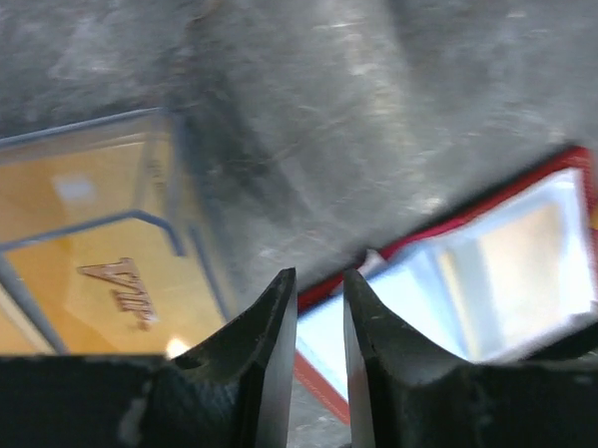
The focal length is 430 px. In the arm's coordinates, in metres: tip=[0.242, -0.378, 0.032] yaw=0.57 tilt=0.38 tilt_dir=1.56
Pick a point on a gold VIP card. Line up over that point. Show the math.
Gold VIP card: pixel (114, 264)
Going straight down, the gripper lands at: (306, 239)
Error right in the picture ≈ -0.064 m
Error up in the picture ≈ 0.013 m (as if seen from straight overhead; perspective puts the point's pixel below the landing spot)
Picture right, in the arm's axes = (cos(yaw), sin(yaw)) = (cos(0.57), sin(0.57)) = (0.842, 0.540)
Picture up, in the arm's axes = (-sin(yaw), cos(yaw)) = (-0.540, 0.842)
Move = error right · picture right + error up · picture up = -0.064 · (0.842, 0.540) + 0.013 · (-0.540, 0.842) = (-0.061, -0.024) m
Goal = tip + move = (0.242, -0.378) + (-0.061, -0.024) = (0.181, -0.402) m
Distance to move = √((-0.061)² + (-0.024)²) = 0.066 m
Lined up before moving (within 0.02 m)? 0.066 ≥ 0.02, so no
